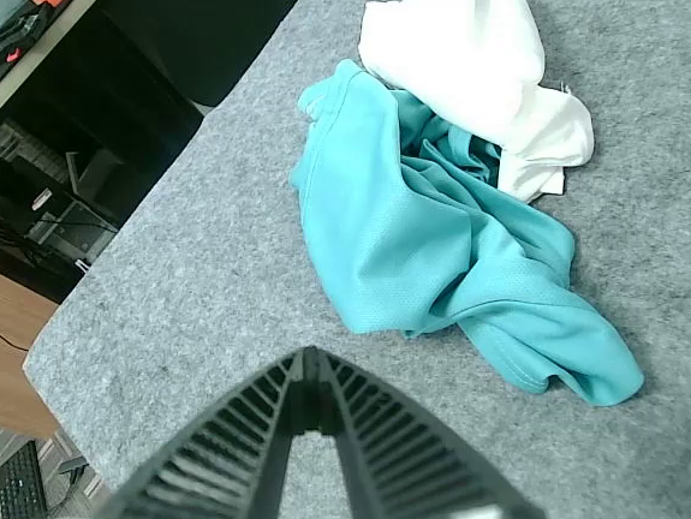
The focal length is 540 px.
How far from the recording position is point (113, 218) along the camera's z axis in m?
1.483

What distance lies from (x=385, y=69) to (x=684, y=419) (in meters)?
0.255

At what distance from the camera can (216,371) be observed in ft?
1.096

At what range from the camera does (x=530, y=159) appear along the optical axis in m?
0.278

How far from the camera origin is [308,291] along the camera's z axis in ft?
1.098

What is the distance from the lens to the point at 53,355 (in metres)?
0.420

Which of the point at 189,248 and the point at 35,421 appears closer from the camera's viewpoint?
the point at 189,248

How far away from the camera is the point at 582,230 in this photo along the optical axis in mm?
274

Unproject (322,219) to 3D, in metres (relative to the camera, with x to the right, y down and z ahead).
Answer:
(-0.012, -0.021, 0.290)

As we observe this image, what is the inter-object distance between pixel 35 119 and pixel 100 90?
2.587 feet

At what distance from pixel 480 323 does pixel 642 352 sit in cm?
6.8

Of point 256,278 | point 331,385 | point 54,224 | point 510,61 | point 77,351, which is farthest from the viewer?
point 54,224

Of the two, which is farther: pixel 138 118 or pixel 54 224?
pixel 54 224

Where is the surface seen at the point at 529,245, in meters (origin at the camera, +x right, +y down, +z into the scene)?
(0.091, -0.007, 0.269)

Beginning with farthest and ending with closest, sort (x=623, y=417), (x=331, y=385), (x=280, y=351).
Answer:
1. (x=280, y=351)
2. (x=623, y=417)
3. (x=331, y=385)

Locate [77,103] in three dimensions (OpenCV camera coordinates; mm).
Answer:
(-463, -269, 951)

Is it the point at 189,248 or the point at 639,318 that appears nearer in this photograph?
the point at 639,318

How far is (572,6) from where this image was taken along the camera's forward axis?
35.6cm

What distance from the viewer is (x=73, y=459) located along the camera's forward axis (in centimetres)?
140.3

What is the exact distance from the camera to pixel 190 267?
39.8 centimetres

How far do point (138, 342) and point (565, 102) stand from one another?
309 mm

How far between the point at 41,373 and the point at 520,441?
14.08 inches

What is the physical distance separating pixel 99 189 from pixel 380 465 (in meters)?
1.703
